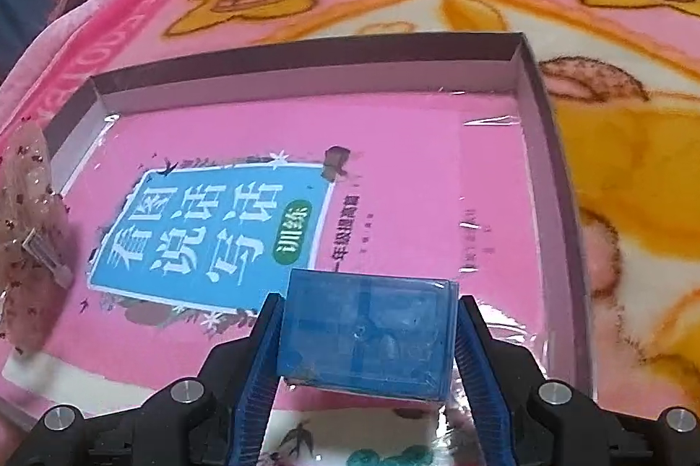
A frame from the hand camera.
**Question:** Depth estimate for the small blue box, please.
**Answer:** 3.9 inches

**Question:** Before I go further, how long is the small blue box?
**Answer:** 1.6 inches

